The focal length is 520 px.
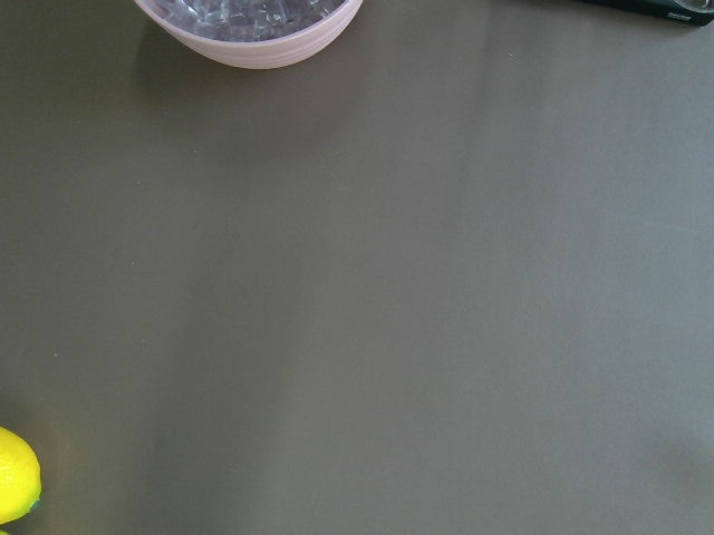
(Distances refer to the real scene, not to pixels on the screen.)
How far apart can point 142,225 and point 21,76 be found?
0.176 meters

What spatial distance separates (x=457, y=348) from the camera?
41.3 cm

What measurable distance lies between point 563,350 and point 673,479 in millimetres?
128

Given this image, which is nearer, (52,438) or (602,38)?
(52,438)

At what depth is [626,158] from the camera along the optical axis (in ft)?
1.426

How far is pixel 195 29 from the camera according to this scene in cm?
39.3

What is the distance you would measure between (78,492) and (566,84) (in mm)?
520

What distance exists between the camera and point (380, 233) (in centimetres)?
42.7

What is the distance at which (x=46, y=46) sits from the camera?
1.482ft

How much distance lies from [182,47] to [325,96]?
0.133 meters

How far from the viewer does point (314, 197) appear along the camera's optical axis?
0.431 meters

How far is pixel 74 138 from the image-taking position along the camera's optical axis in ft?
1.442

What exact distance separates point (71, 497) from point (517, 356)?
366 mm

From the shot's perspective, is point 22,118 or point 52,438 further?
point 22,118

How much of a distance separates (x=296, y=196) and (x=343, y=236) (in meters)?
0.052

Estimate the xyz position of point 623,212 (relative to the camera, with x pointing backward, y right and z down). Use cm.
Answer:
(-42.8, 22.0, -4.5)

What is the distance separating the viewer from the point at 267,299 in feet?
1.377

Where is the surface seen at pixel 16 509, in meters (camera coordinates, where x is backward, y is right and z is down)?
(-0.364, -0.243, 0.174)

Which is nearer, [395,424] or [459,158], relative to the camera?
[395,424]

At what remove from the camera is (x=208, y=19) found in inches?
15.63

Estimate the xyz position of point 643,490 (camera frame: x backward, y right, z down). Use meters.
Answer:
(-0.397, 0.220, 0.174)
